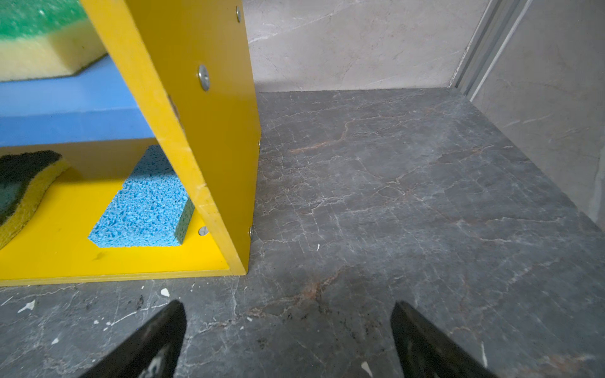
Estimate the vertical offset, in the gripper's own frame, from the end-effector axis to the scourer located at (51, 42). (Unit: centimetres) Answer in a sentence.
For the arm to point straight at the scourer located at (51, 42), its up/down shift in gripper coordinates is 9.9 centimetres up.
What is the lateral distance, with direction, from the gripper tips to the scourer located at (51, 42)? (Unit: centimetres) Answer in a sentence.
The side-to-side move that centers the gripper on the scourer located at (51, 42) is 9.5 centimetres to the left.
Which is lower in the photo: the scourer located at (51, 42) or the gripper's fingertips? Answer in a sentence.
In the photo, the gripper's fingertips appear lower than the scourer located at (51, 42).
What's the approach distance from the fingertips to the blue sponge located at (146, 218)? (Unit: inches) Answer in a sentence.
In the gripper's forward direction, the gap from the tips to the blue sponge located at (146, 218) measures 4.0 inches.
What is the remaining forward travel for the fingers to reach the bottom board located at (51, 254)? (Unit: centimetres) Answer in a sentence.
The forward offset of the bottom board located at (51, 254) from the gripper's fingertips along the gripper's axis is 8.7 centimetres.
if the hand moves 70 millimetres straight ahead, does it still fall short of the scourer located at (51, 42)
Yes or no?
no
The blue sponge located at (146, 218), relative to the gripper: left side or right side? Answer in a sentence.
The side of the gripper that the blue sponge located at (146, 218) is on is the left.
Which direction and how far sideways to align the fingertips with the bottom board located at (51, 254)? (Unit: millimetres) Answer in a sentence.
The lateral move that lines the hand up with the bottom board located at (51, 254) is 213 millimetres to the left.
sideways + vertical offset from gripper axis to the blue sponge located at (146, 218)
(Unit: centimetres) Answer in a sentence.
The alignment correction needed for the blue sponge located at (146, 218) in the gripper's frame is 12.7 centimetres to the left and 2.1 centimetres down.
